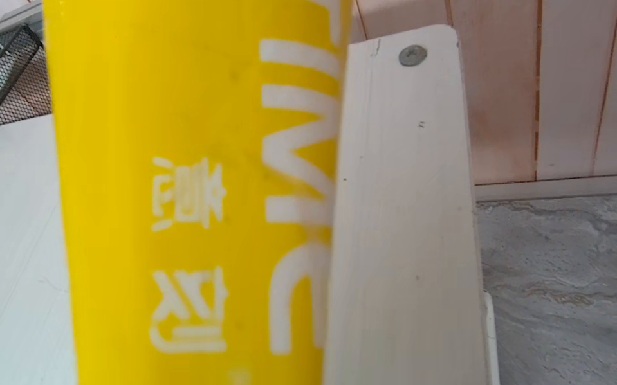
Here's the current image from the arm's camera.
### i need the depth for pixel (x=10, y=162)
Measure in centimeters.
30.9 centimeters.

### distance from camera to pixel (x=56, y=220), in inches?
9.8 inches.

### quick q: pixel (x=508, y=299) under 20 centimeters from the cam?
No.

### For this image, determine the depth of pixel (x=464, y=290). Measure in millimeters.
161 millimeters.

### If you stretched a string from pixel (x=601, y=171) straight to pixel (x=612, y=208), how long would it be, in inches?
2.3 inches.

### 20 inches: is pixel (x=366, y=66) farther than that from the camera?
No.

